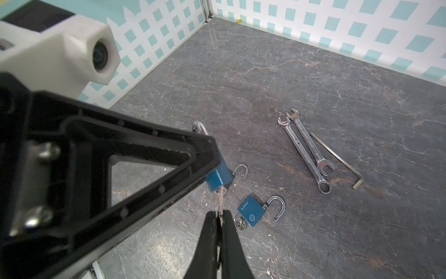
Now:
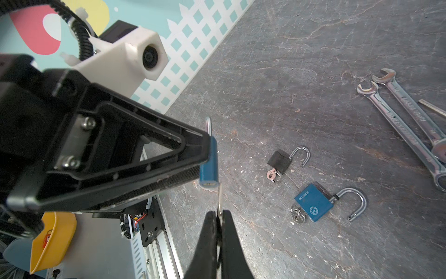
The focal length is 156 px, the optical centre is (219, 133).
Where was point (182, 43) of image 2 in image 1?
[123, 47]
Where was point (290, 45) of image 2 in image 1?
[232, 76]
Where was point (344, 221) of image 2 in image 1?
[272, 223]
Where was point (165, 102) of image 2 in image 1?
hidden
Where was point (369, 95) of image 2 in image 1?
[285, 126]
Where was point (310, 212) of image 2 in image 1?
[249, 219]
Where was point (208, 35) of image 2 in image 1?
[154, 45]
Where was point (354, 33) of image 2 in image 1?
[275, 79]
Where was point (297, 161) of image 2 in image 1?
[239, 176]
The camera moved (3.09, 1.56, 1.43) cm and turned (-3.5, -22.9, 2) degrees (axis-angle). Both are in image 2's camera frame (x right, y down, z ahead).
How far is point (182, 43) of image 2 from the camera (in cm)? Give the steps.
Same point in image 1: (123, 47)
Lens distortion: small, but non-square pixels can throw off triangulation
Estimated depth ≈ 57.3 cm
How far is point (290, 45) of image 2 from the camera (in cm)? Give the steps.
Same point in image 1: (232, 76)
Lens distortion: small, but non-square pixels can throw off triangulation
Estimated depth ≈ 38.0 cm
